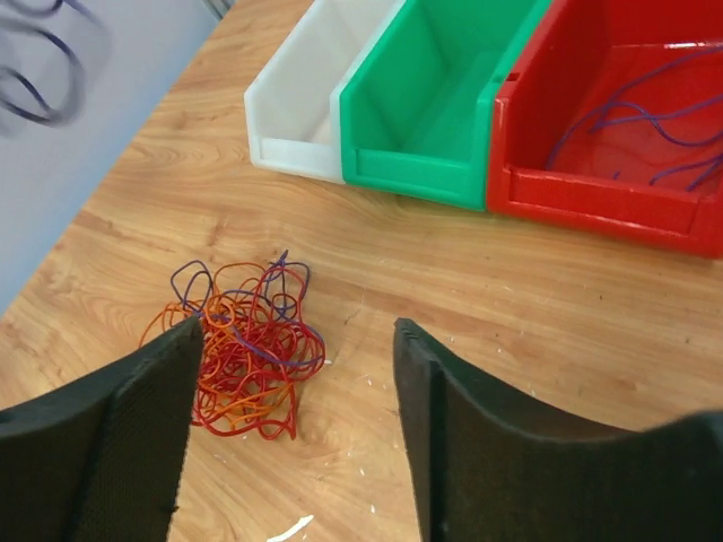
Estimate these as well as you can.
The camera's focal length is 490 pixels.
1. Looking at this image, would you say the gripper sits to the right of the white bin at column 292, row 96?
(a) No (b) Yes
b
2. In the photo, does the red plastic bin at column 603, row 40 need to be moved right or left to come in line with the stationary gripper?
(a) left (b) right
a
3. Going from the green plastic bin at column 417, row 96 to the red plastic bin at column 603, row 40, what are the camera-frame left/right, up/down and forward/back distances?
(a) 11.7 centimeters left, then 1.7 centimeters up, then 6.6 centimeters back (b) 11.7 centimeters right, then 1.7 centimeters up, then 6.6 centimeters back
b
